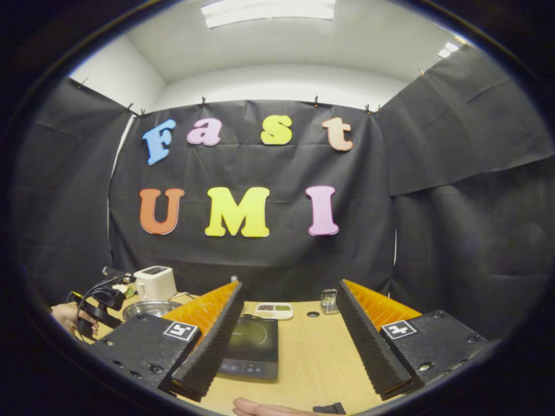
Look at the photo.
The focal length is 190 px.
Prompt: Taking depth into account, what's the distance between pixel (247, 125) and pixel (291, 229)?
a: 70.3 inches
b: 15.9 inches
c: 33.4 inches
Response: c: 33.4 inches

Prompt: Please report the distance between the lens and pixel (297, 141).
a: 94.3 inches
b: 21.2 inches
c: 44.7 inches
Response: c: 44.7 inches

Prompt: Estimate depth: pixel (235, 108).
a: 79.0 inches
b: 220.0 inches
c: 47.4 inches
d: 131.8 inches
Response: c: 47.4 inches

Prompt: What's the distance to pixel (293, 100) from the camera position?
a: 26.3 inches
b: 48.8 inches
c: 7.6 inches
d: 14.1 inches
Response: b: 48.8 inches

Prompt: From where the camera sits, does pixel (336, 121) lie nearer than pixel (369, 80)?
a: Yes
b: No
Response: a: Yes

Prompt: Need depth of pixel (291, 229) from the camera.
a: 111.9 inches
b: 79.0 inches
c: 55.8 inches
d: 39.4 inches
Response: d: 39.4 inches

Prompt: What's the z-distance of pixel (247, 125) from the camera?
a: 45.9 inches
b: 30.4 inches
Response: a: 45.9 inches

